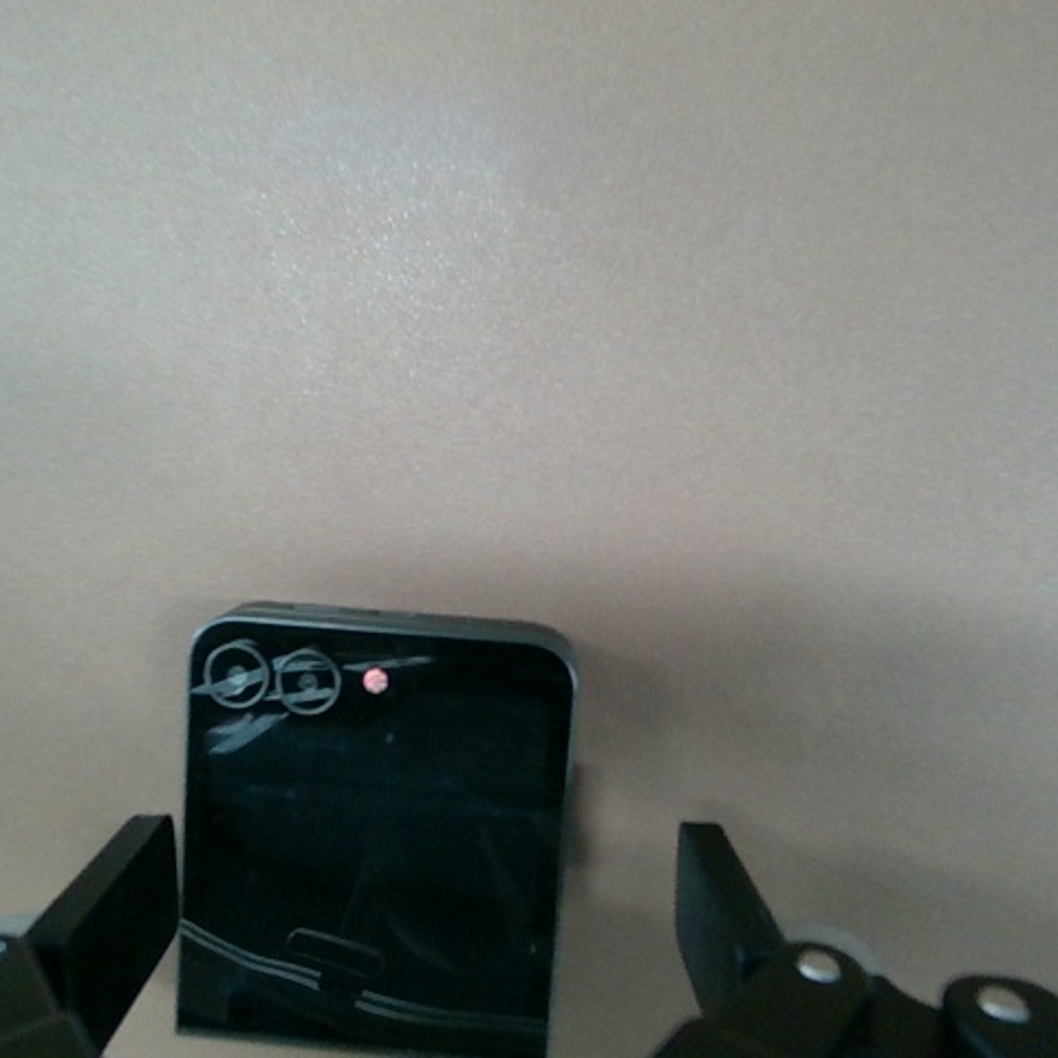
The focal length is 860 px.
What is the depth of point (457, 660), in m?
0.152
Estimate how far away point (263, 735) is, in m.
0.155
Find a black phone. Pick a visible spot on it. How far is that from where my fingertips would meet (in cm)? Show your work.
Where the fingertips would meet: at (434, 843), depth ≈ 16.4 cm
Black phone: at (380, 754), depth ≈ 15.4 cm
Ahead = object depth - fingertip depth = 15.4 - 16.4 = -1.0 cm
Right of the fingertips ≈ -0.9 cm
Down from the fingertips ≈ -2.0 cm
Straight-line distance = √(ahead² + right² + down²) = √((-1.0)² + (-0.9)² + (-2.0)²) = 2.4 cm
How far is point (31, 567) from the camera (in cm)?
17.4
